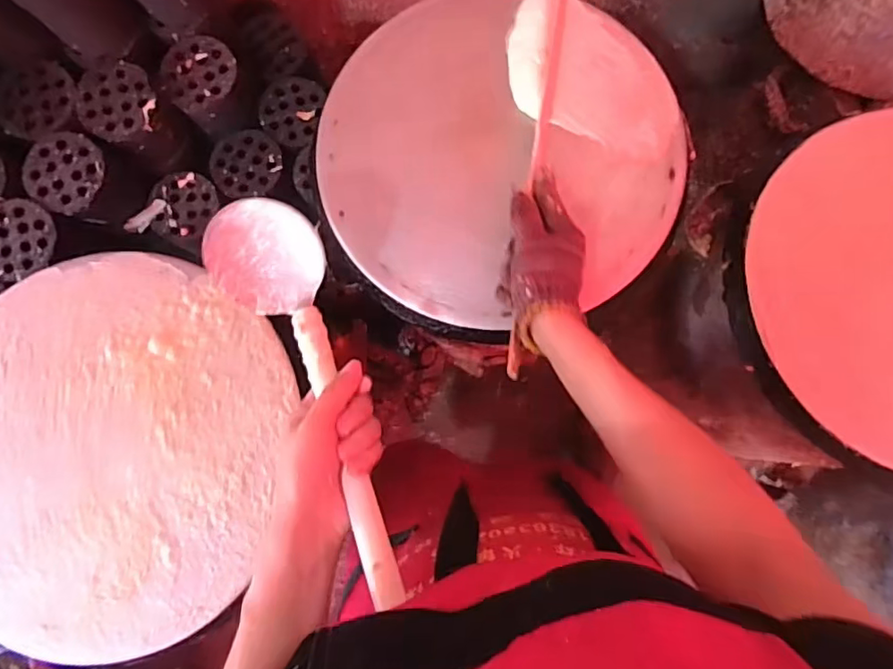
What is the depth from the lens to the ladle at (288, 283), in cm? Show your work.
Opposite edges: (213, 217), (404, 600)
Real size across the line of sight ≈ 31.1 cm
Size in pixels = √((404 − 213)² + (600 − 217)²) = 428 px
Focal length ≈ 560 px
Depth = focal length × real size / size in pixels = 560 × 31.1 / 428 = 40.7 cm
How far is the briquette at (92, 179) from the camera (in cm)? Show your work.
Opposite edges: (28, 151), (140, 210)
Real size across the line of sight ≈ 16.0 cm
Size in pixels = √((140 − 28)² + (210 − 151)²) = 127 px
Depth = focal length × real size / size in pixels = 560 × 16.0 / 127 = 70.6 cm
